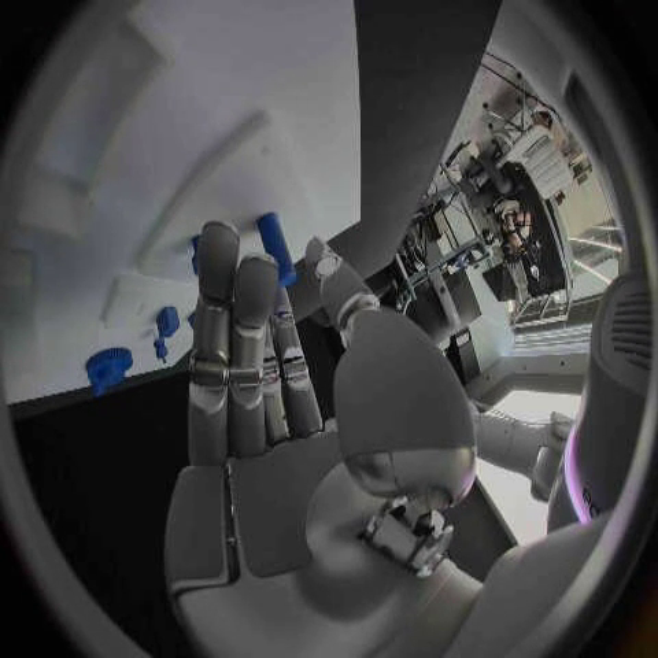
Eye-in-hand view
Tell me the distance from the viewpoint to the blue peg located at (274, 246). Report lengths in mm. The camera is 117mm from the blue peg located at (274, 246).
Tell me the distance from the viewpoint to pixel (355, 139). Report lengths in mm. The camera is 99mm from pixel (355, 139).
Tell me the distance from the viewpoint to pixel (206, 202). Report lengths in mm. The camera is 84mm from pixel (206, 202).
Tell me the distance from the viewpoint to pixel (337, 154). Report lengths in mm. The camera is 106mm from pixel (337, 154).
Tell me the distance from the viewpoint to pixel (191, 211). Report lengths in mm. The camera is 82mm from pixel (191, 211).
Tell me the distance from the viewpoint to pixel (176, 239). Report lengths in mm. The camera is 90mm from pixel (176, 239).
